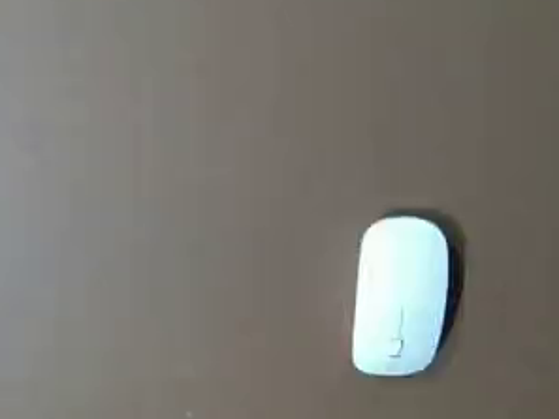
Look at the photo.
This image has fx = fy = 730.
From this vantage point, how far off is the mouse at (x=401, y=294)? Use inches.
19
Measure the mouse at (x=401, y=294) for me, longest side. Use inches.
4
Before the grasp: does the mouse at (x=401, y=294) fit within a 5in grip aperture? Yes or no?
Yes.
